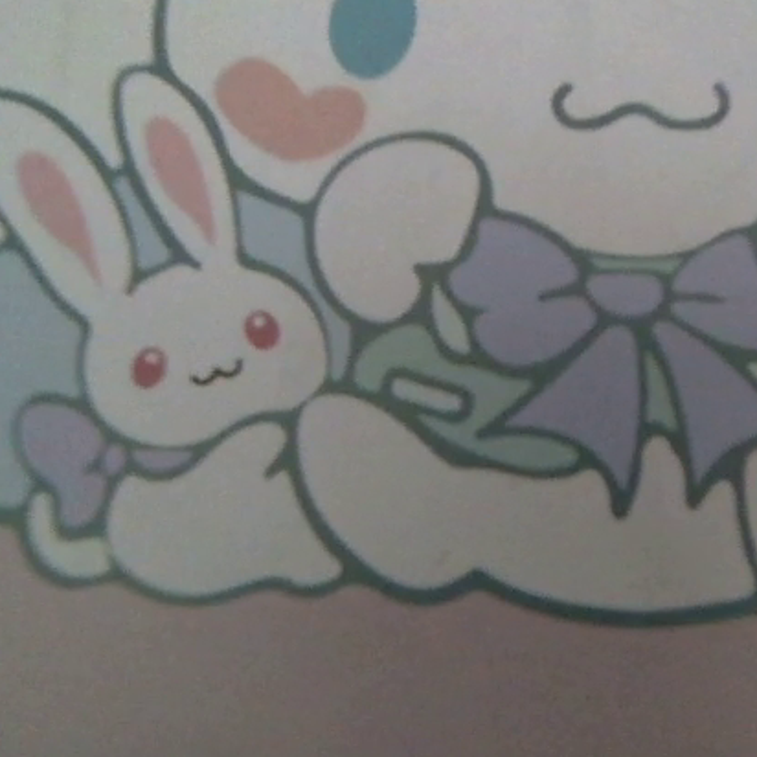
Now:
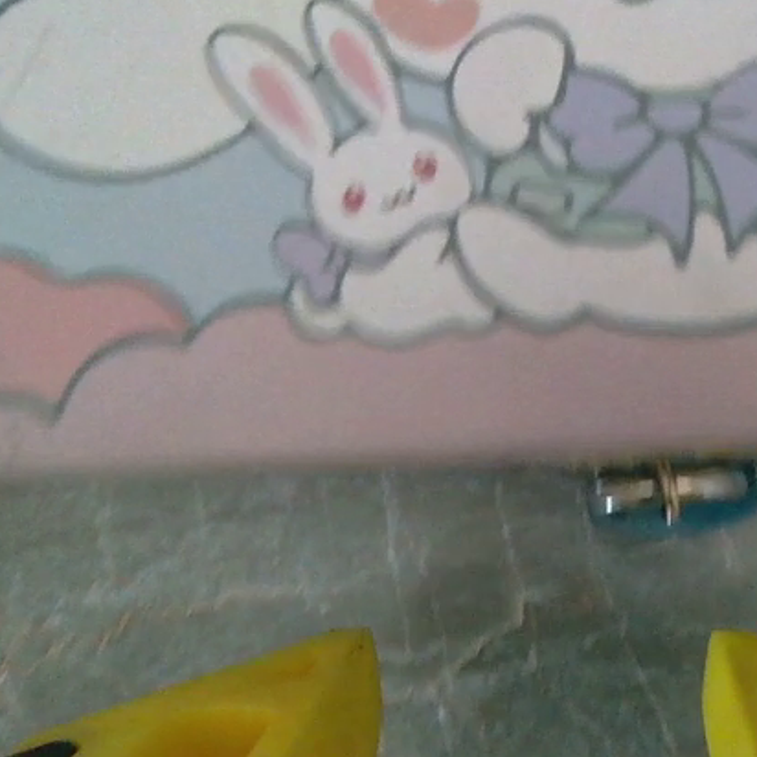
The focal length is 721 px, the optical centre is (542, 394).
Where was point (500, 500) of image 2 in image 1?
hidden
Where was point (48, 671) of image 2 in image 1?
out of view
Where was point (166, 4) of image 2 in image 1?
out of view
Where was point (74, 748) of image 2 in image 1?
on the gripper
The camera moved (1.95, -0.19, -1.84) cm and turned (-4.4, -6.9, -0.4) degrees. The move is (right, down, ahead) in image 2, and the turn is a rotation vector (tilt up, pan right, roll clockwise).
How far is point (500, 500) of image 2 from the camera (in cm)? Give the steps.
Same point in image 1: hidden, so can't triangulate
Depth by eye ≈ 13.2 cm
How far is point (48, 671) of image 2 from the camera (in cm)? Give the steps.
Same point in image 1: out of view, so can't triangulate
Depth by eye ≈ 13.7 cm
